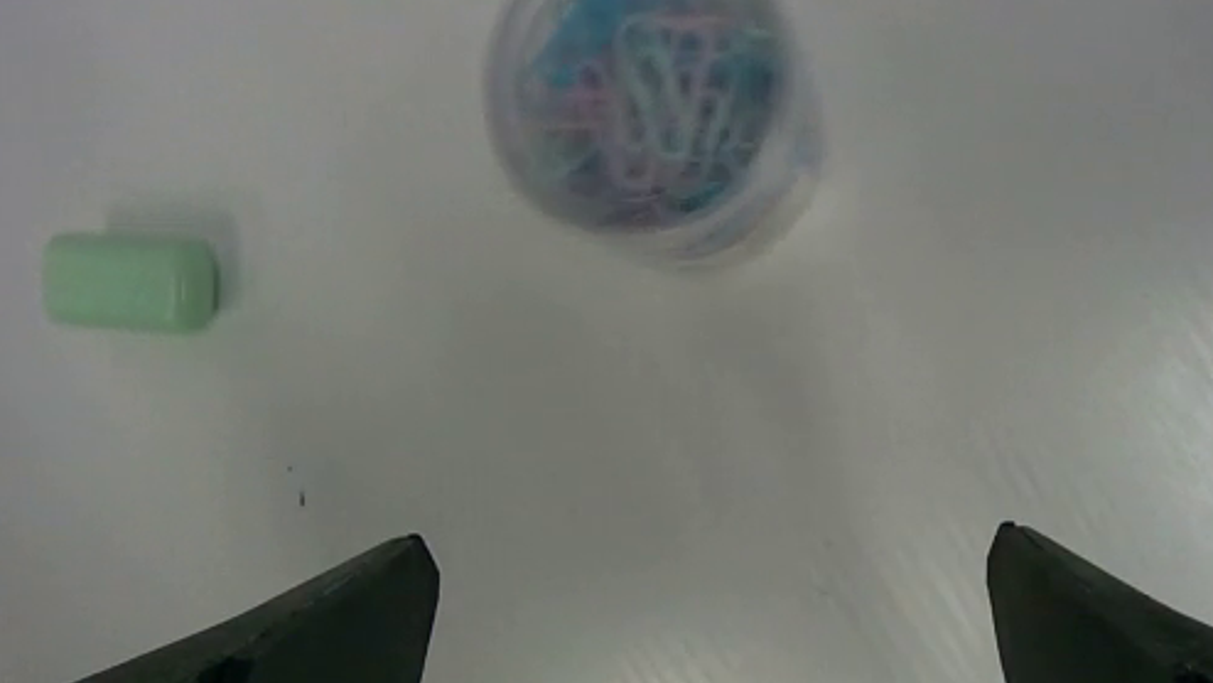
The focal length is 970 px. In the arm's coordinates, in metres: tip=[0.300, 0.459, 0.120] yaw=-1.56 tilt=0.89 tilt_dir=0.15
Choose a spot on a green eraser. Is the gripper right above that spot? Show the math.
Green eraser: pixel (104, 281)
Spot straight below the gripper: (779, 509)
Offset right in the image ≈ -0.168 m
Offset up in the image ≈ 0.057 m
Image right, in the arm's axes = (cos(yaw), sin(yaw)) = (cos(-1.56), sin(-1.56)) = (0.011, -1.000)
Image up, in the arm's axes = (-sin(yaw), cos(yaw)) = (1.000, 0.011)
Move = offset right × image right + offset up × image up = -0.168 × (0.011, -1.000) + 0.057 × (1.000, 0.011) = (0.055, 0.169) m
Goal = tip + move = (0.300, 0.459) + (0.055, 0.169) = (0.355, 0.628) m
Distance to move = √(0.055² + 0.169²) = 0.178 m
Lined up (within 0.02 m)? 0.178 ≥ 0.02, so no
